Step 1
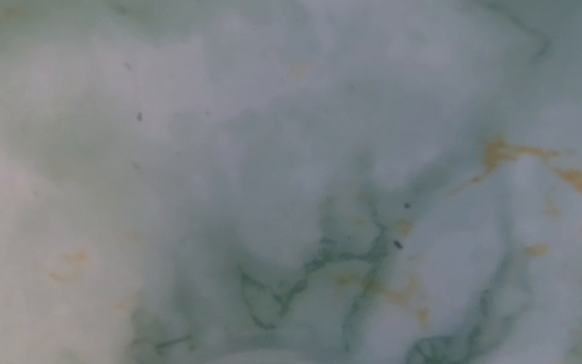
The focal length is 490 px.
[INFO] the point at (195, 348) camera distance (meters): 0.089
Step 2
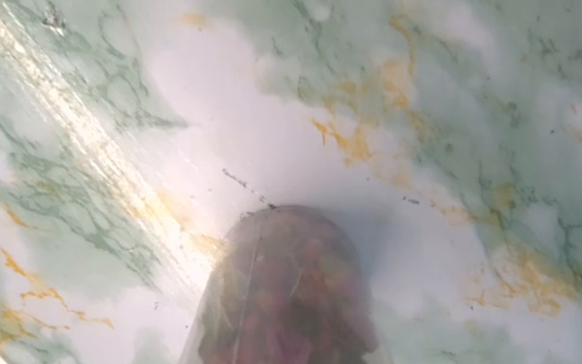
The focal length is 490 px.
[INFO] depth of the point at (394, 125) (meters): 0.162
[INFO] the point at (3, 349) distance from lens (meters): 0.177
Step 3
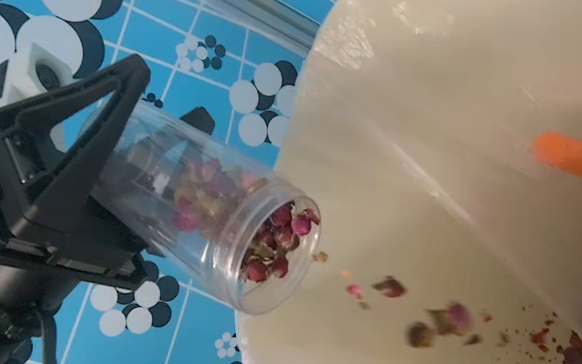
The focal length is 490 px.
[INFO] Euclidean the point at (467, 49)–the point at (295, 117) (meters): 0.097
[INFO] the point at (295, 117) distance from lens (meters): 0.294
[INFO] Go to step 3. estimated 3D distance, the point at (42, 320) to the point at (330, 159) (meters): 0.182
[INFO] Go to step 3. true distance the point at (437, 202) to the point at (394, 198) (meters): 0.026
